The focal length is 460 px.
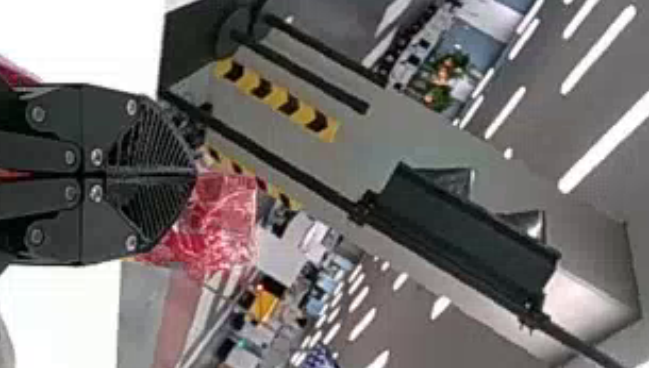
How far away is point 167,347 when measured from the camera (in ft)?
19.848

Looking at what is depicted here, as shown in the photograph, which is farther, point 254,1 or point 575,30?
point 575,30

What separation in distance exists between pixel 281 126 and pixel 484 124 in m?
8.170

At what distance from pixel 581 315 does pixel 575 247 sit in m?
0.375

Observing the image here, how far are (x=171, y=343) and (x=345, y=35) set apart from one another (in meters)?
4.560

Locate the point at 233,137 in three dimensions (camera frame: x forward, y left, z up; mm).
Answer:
(1847, 364, 188)

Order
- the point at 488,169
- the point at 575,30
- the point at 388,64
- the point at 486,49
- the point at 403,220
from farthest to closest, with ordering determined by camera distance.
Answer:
the point at 486,49, the point at 388,64, the point at 575,30, the point at 488,169, the point at 403,220

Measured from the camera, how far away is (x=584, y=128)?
4.610m

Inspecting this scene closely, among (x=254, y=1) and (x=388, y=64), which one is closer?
(x=254, y=1)

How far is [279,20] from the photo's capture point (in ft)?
9.274

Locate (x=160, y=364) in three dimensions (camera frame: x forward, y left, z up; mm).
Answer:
(6294, 2211, -2445)

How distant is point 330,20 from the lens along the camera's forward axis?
169.85 inches

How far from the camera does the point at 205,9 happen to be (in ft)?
7.280

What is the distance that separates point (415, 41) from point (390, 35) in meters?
1.618

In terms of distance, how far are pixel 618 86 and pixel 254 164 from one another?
3707 millimetres

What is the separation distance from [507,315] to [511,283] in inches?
43.64

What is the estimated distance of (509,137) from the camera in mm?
7357

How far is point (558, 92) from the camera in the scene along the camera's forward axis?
618.6cm

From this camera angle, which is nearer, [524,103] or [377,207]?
[377,207]

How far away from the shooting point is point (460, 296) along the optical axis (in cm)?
281.6

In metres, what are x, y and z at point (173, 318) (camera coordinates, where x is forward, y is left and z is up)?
(5.496, 1.781, -1.582)

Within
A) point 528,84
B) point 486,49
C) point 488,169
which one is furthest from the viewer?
point 486,49

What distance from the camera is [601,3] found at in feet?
22.182
